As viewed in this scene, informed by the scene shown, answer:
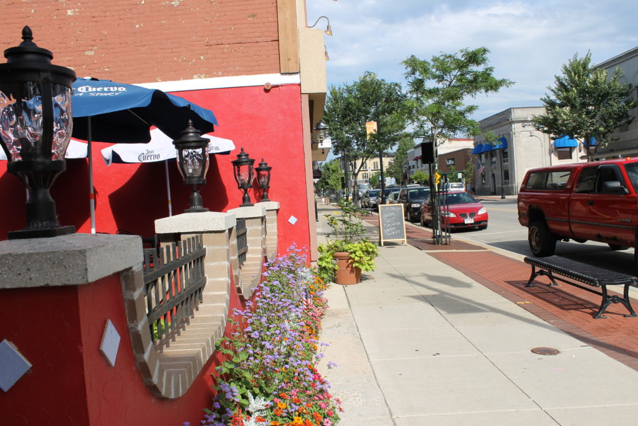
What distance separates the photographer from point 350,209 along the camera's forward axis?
9930 millimetres

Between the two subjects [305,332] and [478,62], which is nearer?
[305,332]

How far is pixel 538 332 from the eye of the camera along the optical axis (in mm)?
6098

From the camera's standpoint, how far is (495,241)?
15922 mm

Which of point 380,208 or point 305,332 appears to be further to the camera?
point 380,208

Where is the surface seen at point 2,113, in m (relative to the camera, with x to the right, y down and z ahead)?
(-1.31, -0.41, 2.15)

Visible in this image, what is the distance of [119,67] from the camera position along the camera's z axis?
30.2 ft

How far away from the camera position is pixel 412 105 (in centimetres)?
2042

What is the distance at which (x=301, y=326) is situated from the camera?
4.97 metres

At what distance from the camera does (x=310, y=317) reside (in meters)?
6.20

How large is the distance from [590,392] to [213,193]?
682cm

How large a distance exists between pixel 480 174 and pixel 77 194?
2273 inches

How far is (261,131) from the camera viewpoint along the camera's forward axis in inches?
365

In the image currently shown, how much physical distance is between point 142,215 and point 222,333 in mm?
6059

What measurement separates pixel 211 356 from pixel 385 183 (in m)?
77.2

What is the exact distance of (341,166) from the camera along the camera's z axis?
61.4 meters

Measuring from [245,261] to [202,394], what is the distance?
3.27m

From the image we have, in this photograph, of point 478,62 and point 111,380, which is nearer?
point 111,380

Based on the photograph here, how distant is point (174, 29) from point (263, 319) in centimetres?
653

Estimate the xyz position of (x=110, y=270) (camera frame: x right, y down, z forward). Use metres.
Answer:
(-0.81, 0.22, 2.01)

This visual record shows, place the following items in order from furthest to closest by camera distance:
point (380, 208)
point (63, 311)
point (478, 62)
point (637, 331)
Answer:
point (478, 62), point (380, 208), point (637, 331), point (63, 311)

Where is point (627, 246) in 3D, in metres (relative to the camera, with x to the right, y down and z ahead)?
(5.41, 0.58, 9.12)

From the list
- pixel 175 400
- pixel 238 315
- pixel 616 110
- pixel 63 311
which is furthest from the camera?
pixel 616 110
